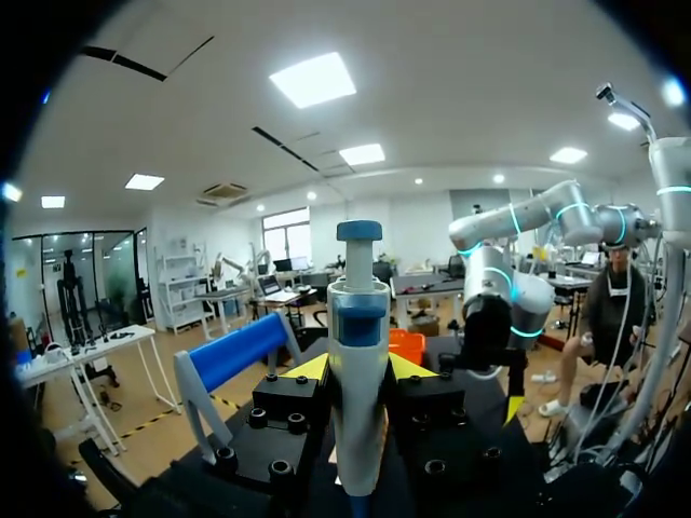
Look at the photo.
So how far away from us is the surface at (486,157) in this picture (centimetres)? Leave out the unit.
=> 321
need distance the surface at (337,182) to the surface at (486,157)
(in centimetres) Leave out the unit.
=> 286
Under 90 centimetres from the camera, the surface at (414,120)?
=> no
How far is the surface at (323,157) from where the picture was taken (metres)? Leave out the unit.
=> 3.16
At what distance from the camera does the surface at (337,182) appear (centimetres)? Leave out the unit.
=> 424
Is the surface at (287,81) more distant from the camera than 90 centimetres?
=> yes
